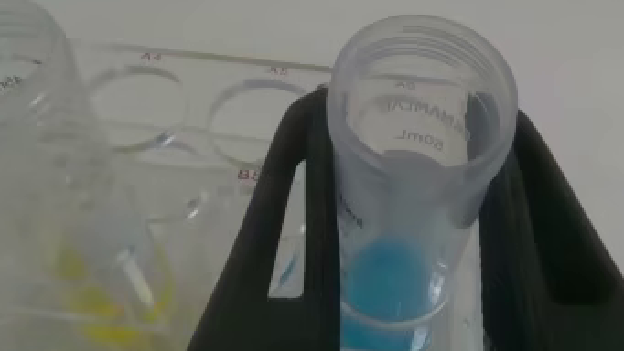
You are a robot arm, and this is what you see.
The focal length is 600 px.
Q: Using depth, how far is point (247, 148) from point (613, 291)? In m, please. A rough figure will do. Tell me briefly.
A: Straight-line distance, point (247, 148) to point (613, 291): 0.18 m.
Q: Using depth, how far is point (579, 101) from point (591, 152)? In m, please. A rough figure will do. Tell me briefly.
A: Straight-line distance, point (579, 101) to point (591, 152): 0.03 m.
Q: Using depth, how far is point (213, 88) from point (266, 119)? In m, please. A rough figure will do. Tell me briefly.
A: Straight-line distance, point (213, 88) to point (266, 119): 0.03 m.
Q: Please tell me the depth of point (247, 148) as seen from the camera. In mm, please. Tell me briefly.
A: The distance between the lens and point (247, 148) is 241 mm.
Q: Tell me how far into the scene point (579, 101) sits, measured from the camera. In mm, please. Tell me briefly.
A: The range from the camera to point (579, 101) is 259 mm.
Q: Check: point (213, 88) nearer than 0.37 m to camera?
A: yes
